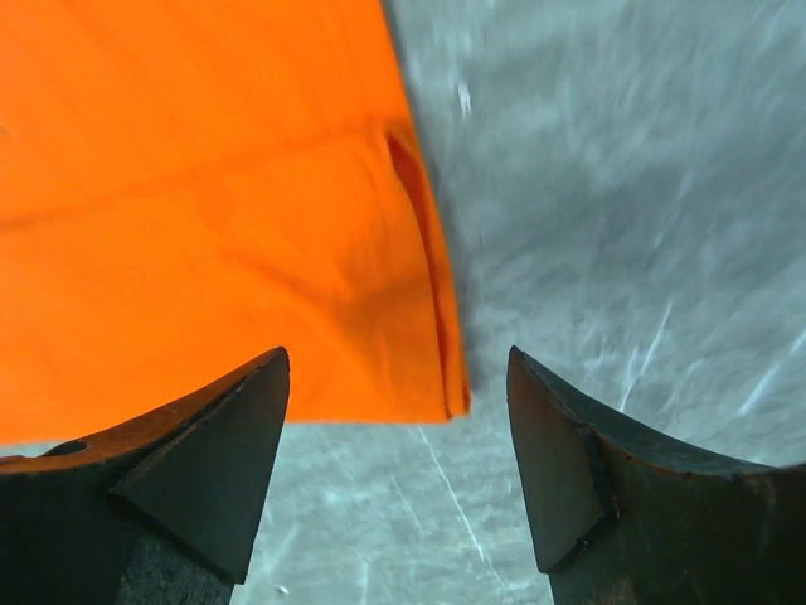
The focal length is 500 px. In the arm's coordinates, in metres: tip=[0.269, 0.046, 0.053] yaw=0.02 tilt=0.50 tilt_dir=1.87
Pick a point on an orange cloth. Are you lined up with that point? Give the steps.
Orange cloth: pixel (217, 201)
Spot straight below the gripper: (415, 308)
Error right in the image ≈ -0.072 m
Error up in the image ≈ 0.038 m
Image right, in the arm's axes = (cos(yaw), sin(yaw)) = (cos(0.02), sin(0.02)) = (1.000, 0.020)
Image up, in the arm's axes = (-sin(yaw), cos(yaw)) = (-0.020, 1.000)
Move = error right * image right + error up * image up = -0.072 * (1.000, 0.020) + 0.038 * (-0.020, 1.000) = (-0.073, 0.037) m
Target = tip + move = (0.269, 0.046) + (-0.073, 0.037) = (0.196, 0.083) m
Length of the move = sqrt((-0.073)^2 + 0.037^2) = 0.082 m
Lined up (within 0.02 m)? 0.082 >= 0.02, so no
